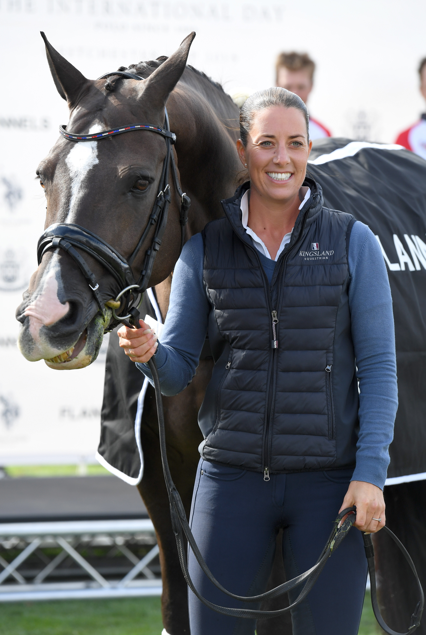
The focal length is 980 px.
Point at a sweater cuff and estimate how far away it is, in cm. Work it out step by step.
Pixel: (370, 470)
Endpoints: (355, 468), (386, 474)
Size in the image = √((386 − 355)² + (474 − 468)²) = 32 px
True size ≈ 6.4 cm
Distance from the camera = focal length × true size ÷ size in the image = 980 × 6.4 ÷ 32 = 196.0 cm
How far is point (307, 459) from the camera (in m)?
1.995
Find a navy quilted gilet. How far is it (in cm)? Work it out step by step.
Pixel: (288, 364)
Endpoints: (280, 471), (306, 181)
Size in the image = √((306 − 280)² + (471 − 181)²) = 291 px
True size ≈ 60.8 cm
Distance from the camera = focal length × true size ÷ size in the image = 980 × 60.8 ÷ 291 = 204.8 cm
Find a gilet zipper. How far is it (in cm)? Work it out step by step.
Pixel: (274, 348)
Endpoints: (264, 479), (304, 218)
Size in the image = √((304 − 264)² + (479 − 218)²) = 264 px
True size ≈ 54.3 cm
Distance from the camera = focal length × true size ÷ size in the image = 980 × 54.3 ÷ 264 = 201.6 cm
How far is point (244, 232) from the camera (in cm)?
209.3
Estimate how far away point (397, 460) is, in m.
2.539
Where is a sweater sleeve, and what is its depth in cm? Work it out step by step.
Pixel: (371, 354)
Endpoints: (365, 225), (381, 488)
Size in the image = √((381 − 365)² + (488 − 225)²) = 263 px
True size ≈ 54.7 cm
Distance from the camera = focal length × true size ÷ size in the image = 980 × 54.7 ÷ 263 = 203.8 cm
